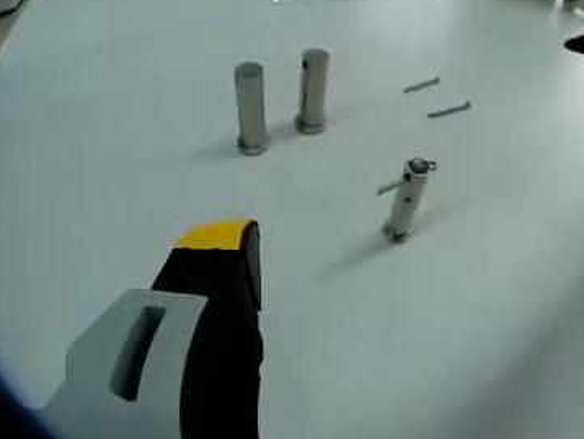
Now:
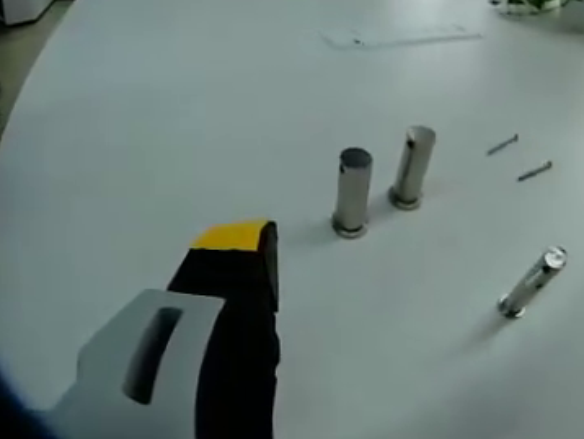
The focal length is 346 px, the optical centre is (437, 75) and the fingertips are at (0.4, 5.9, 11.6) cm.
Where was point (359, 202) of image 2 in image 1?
[255, 116]
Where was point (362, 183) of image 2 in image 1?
[256, 96]
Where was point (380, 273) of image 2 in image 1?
[273, 187]
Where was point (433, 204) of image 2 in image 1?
[335, 130]
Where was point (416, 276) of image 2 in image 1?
[306, 192]
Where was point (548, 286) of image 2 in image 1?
[420, 201]
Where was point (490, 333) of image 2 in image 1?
[372, 254]
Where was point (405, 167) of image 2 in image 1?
[304, 90]
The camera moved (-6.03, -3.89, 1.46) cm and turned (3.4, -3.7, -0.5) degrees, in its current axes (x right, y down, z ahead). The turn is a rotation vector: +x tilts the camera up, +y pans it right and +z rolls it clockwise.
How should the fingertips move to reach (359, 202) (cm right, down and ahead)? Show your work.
In image 1: (255, 116)
Lens distortion: too large to triangulate
Depth by eye: about 19.9 cm
Right of the camera: about -4.8 cm
Down from the camera: about 7.8 cm
From the fingertips = (right, down, depth) - fingertips = (-4.8, 7.8, 19.9) - (0.4, 5.9, 11.6) = (-5.2, 1.9, 8.3) cm
Would the fingertips close on that exact spot? no
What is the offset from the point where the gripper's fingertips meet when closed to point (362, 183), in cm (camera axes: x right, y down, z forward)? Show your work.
In image 1: (256, 96)
Lens distortion: too large to triangulate
Depth by eye: about 19.2 cm
Right of the camera: about -4.4 cm
Down from the camera: about 6.3 cm
From the fingertips = (right, down, depth) - fingertips = (-4.4, 6.3, 19.2) - (0.4, 5.9, 11.6) = (-4.8, 0.4, 7.6) cm
Would the fingertips close on that exact spot? no
